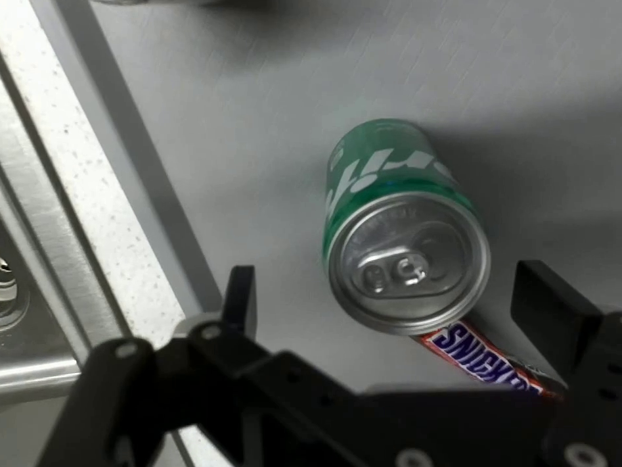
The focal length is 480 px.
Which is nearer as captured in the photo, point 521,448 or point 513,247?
point 521,448

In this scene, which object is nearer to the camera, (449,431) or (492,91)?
(449,431)

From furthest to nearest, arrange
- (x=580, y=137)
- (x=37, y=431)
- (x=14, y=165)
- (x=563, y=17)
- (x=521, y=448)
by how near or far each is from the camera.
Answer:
1. (x=37, y=431)
2. (x=14, y=165)
3. (x=580, y=137)
4. (x=563, y=17)
5. (x=521, y=448)

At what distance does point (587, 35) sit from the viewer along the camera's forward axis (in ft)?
0.722

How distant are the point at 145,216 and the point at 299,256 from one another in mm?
87

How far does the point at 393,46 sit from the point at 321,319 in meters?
0.155

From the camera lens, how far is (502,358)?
272mm

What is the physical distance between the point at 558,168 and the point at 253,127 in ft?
0.505

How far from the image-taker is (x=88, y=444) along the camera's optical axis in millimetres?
81

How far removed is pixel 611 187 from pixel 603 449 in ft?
0.693

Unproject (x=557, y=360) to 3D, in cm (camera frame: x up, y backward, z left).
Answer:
(-3.5, -13.7, -6.9)

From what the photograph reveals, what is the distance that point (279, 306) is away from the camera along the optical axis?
0.941ft

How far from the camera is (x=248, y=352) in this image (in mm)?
107

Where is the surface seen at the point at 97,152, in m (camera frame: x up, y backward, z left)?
(0.044, -0.257, 0.116)

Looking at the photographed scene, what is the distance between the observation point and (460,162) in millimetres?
246

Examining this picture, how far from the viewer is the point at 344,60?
230mm

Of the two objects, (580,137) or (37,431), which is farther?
(37,431)

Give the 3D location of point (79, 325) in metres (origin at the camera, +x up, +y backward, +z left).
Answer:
(-0.060, -0.306, 0.150)

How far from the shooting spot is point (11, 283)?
305 millimetres

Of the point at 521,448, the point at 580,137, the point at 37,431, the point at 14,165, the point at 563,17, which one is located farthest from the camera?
the point at 37,431

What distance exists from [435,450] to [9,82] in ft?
0.877

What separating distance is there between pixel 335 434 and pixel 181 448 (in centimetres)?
30.3

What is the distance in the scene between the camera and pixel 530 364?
0.292 m
